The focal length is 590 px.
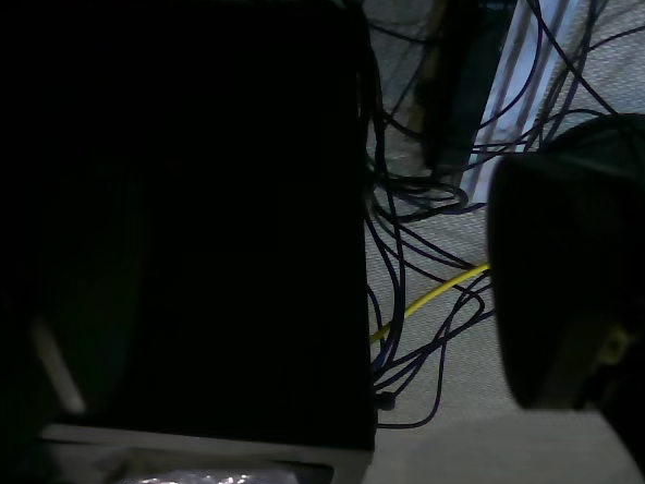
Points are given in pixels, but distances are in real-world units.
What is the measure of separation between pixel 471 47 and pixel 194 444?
50.7cm

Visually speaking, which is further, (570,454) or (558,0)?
(570,454)

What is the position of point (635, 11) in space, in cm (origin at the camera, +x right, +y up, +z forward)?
(32.7, 24.1, 60.6)

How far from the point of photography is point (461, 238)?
2.465 feet

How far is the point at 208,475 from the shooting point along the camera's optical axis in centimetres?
25.2

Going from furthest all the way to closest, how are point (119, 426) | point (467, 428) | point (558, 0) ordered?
point (467, 428)
point (558, 0)
point (119, 426)

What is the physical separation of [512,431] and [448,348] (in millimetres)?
222

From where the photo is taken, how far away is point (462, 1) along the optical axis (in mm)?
585

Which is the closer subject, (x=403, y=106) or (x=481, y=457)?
(x=403, y=106)

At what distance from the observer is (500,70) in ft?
2.052

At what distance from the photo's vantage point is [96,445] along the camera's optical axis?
9.56 inches

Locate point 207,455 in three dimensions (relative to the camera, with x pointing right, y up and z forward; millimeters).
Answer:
(-47, -87, 243)

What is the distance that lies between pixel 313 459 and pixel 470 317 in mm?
621

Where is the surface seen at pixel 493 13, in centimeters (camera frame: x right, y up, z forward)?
(17.1, 22.9, 58.7)

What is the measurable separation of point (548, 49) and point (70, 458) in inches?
22.74

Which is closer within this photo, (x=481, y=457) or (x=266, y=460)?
(x=266, y=460)

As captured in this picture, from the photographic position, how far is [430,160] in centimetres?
68.9

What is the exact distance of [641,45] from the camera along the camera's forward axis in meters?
0.624

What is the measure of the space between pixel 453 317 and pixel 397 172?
0.247 meters

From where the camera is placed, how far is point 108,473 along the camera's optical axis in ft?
0.841

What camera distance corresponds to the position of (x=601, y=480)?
102.7 cm

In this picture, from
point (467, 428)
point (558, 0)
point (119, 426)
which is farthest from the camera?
point (467, 428)

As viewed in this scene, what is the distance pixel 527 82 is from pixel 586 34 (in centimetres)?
7.3
